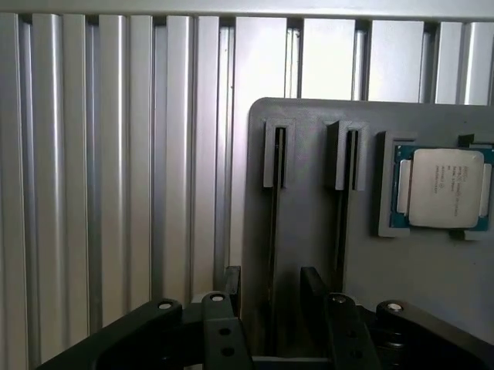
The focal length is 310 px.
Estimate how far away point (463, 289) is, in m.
0.177
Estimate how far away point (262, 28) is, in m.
0.177
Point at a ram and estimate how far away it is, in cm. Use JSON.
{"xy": [272, 230], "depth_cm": 17.5}
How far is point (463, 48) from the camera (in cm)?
17.6
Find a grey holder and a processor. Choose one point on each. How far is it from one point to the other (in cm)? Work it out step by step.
Grey holder: pixel (305, 223), depth ≈ 17.6 cm
Processor: pixel (440, 188), depth ≈ 16.0 cm
Offset across the image ≈ 7.2 cm
Depth offset = 17.6 - 16.0 = 1.6 cm
Straight-line distance = sqrt(offset across the image^2 + depth offset^2) = sqrt(7.2^2 + 1.6^2) = 7.4 cm
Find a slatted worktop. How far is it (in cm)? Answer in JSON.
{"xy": [116, 193], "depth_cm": 18.6}
